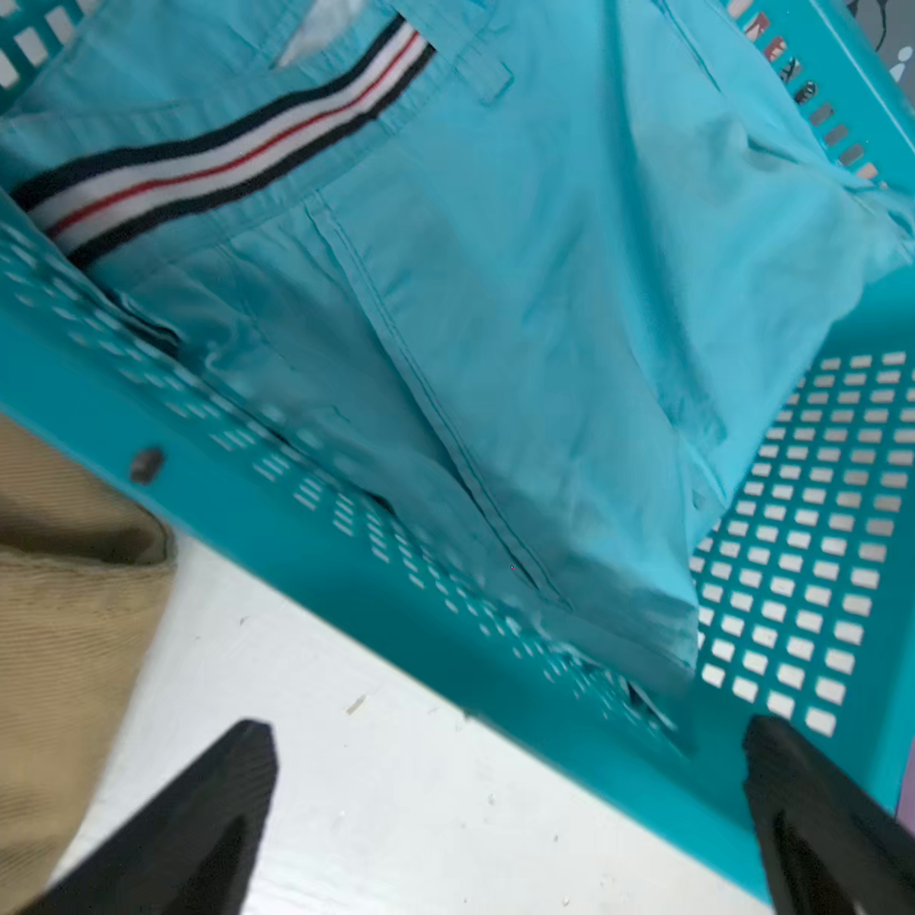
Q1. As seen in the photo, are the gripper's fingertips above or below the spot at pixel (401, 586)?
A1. In the photo, the gripper's fingertips are below the spot at pixel (401, 586).

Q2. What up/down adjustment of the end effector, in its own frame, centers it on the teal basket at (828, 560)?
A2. The gripper's vertical error to the teal basket at (828, 560), expressed in its own frame, is 3.5 cm down.

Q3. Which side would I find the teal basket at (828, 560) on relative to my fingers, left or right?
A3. Measured against the claw, the teal basket at (828, 560) lies right.

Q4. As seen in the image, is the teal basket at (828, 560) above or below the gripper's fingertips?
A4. The teal basket at (828, 560) appears above the gripper's fingertips in the image.

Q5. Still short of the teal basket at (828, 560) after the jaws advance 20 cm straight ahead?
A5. no

